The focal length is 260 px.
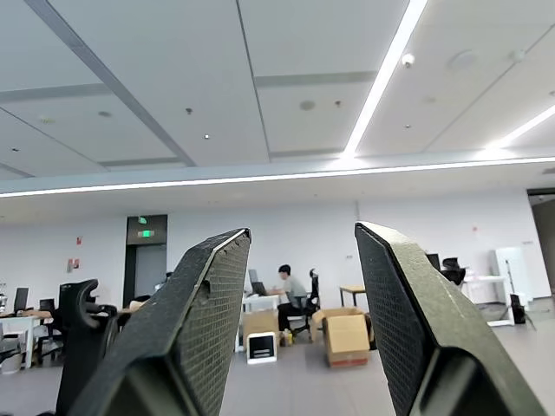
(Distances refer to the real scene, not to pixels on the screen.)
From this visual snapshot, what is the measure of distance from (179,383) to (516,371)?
7.1cm

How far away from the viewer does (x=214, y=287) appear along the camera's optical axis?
2.77 inches

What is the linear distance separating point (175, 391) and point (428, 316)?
0.058 meters

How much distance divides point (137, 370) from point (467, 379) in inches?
2.69

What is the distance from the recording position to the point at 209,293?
0.222 ft

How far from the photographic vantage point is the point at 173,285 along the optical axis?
2.56 inches

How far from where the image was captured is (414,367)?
2.42 inches

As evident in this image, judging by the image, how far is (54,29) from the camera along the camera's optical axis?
150.8 centimetres

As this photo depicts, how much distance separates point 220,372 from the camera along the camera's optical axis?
0.242 feet

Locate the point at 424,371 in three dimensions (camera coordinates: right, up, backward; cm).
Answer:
(3.0, -3.3, -5.9)

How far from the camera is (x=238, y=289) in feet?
0.299

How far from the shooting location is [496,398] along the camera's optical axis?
4.9 centimetres

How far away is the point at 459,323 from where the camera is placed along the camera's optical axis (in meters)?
0.058

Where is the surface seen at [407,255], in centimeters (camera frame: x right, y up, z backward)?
(3.1, -0.9, -6.9)

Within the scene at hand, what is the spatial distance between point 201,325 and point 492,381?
62 mm

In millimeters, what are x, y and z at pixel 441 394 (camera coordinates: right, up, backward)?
(35, -39, -59)
